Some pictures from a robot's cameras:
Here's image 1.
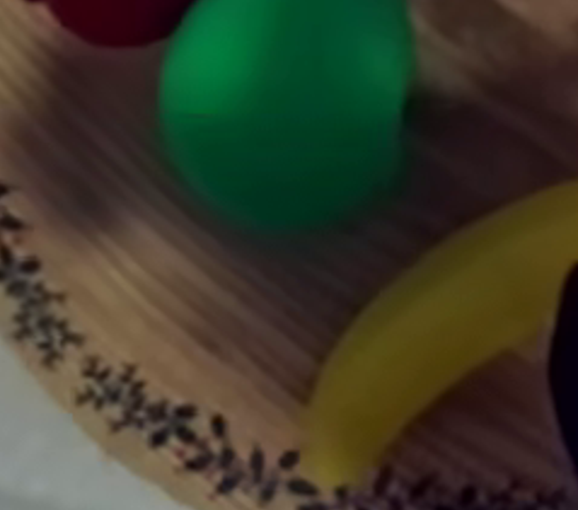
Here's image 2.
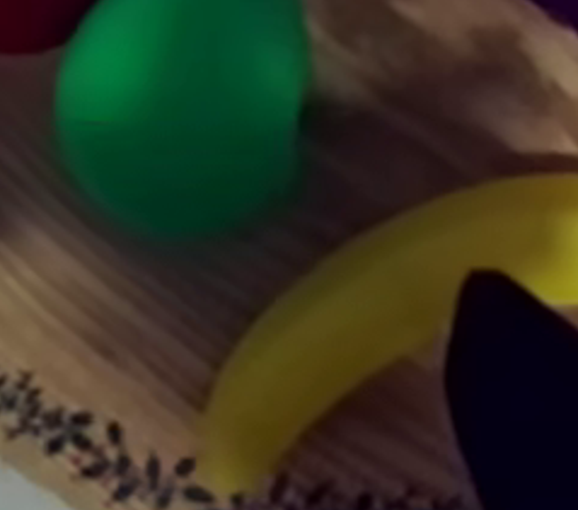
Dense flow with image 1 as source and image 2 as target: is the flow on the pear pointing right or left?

left

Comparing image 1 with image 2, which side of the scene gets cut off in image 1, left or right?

right

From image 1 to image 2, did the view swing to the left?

no

